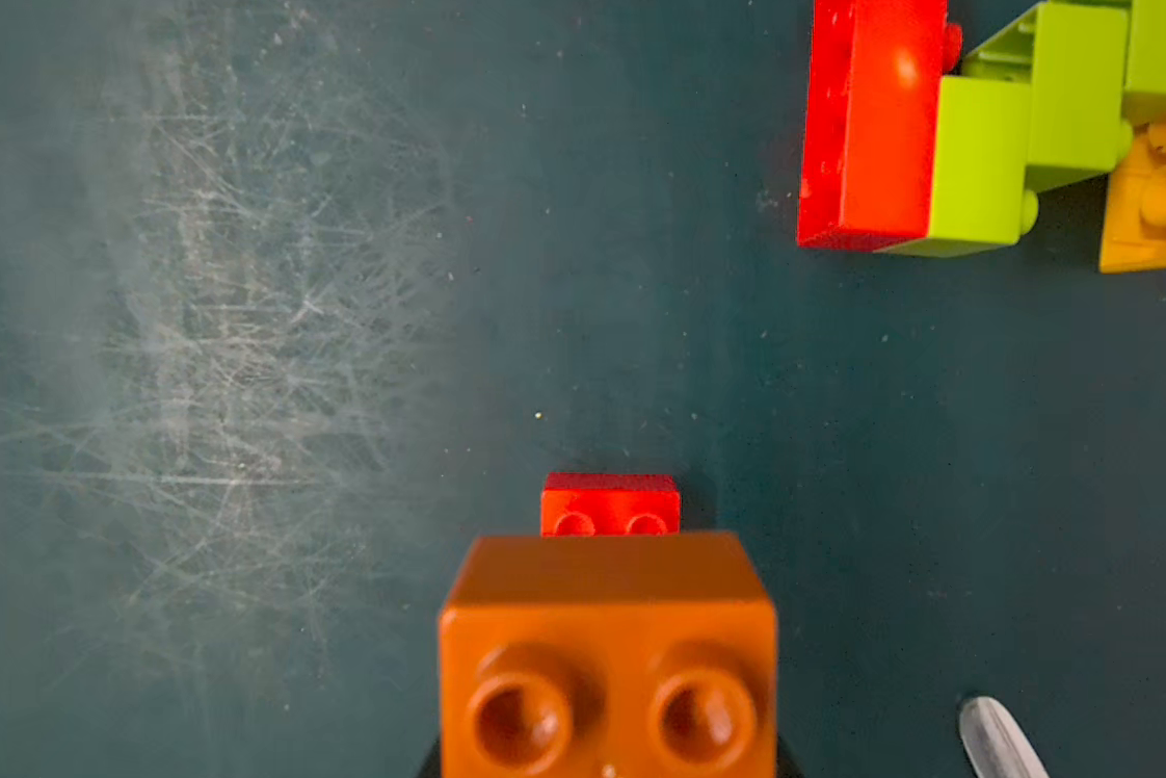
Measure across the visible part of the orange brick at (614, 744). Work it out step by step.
True size ≈ 3.2 cm
Endpoints: (442, 746), (776, 744)
Apparent size = √((776 - 442)² + (746 - 744)²) = 334 px
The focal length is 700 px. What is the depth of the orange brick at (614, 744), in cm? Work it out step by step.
Depth = focal length × true size / apparent size = 700 × 3.2 / 334 = 6.7 cm
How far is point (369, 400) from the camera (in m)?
0.178
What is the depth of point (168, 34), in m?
0.176
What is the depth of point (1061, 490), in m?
0.184
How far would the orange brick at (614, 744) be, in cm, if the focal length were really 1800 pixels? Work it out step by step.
Depth = focal length × true size / apparent size = 1800 × 3.2 / 334 = 17.2 cm
